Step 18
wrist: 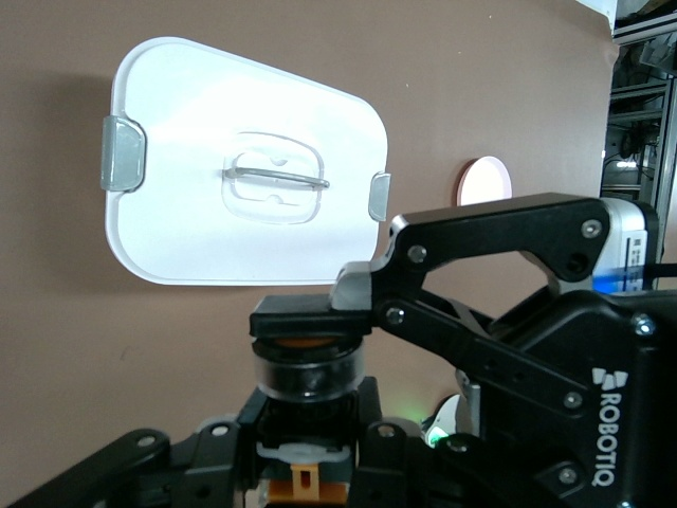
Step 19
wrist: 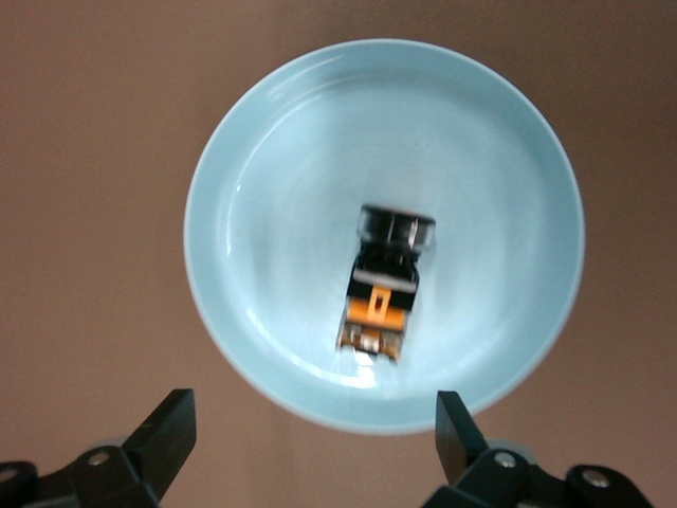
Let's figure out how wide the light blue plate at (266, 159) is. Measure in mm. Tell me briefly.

Edge to edge, the light blue plate at (266, 159) spans 186mm.

